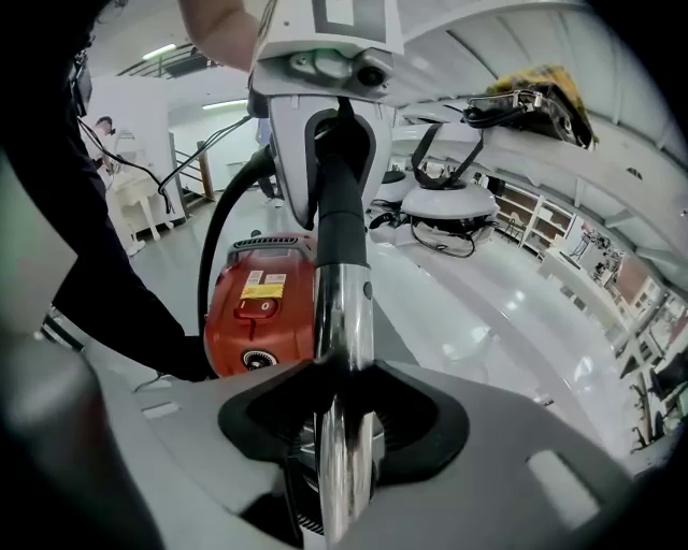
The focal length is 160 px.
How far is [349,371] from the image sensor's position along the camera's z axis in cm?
8.5

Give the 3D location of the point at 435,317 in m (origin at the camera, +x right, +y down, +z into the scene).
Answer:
(0.534, 0.221, 0.857)

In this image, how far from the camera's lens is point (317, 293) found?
0.099m

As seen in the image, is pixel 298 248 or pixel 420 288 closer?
pixel 298 248

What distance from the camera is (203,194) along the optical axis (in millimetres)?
2508

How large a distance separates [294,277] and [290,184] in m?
0.155

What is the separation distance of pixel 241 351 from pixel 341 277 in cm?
16.6

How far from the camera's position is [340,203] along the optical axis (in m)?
0.108

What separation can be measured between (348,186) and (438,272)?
451mm

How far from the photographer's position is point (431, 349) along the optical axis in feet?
2.273

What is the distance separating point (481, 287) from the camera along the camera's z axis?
0.361 meters

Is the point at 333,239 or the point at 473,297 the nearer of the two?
the point at 333,239

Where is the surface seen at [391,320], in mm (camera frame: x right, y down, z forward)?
(251, 216, 817)

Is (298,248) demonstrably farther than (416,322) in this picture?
No

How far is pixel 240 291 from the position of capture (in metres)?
0.209

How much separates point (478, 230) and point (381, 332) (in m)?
0.554

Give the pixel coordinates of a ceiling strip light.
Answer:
(161, 51)

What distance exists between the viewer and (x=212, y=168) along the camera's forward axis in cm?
252.1
